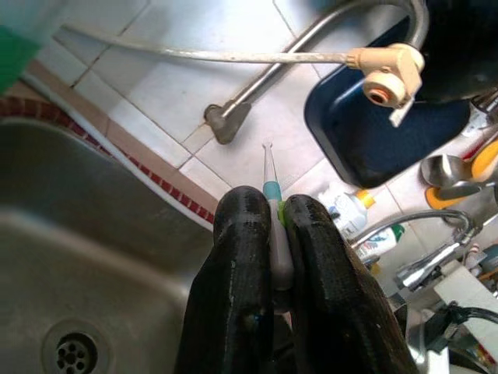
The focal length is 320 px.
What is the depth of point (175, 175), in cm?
49.9
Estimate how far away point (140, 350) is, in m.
0.431
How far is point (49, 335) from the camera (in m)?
0.351
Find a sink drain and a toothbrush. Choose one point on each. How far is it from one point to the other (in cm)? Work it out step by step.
Sink drain: at (76, 350), depth ≈ 36.7 cm
Toothbrush: at (281, 260), depth ≈ 7.6 cm
Gap in the image plane ≈ 26.9 cm
Depth gap = 36.7 - 7.6 = 29.1 cm
Total distance = √(gap in the image plane² + depth gap²) = √(26.9² + 29.1²) = 39.6 cm
